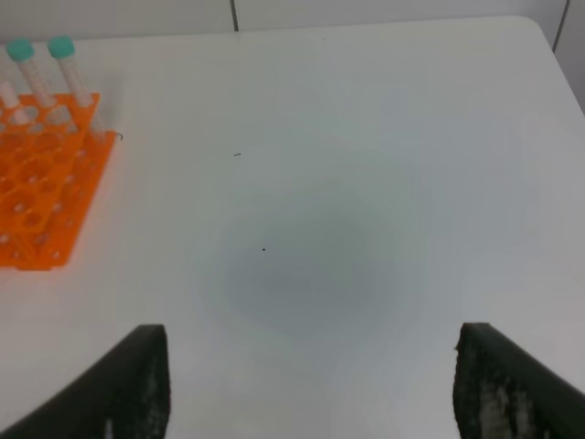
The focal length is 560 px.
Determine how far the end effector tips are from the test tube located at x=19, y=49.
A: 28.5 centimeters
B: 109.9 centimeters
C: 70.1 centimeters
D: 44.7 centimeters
D

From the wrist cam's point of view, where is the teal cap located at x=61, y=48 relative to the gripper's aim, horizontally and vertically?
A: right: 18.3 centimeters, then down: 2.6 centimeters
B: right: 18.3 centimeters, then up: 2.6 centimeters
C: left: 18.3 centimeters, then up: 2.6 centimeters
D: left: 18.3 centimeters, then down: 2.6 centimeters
C

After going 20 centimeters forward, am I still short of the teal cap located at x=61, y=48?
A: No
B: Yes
B

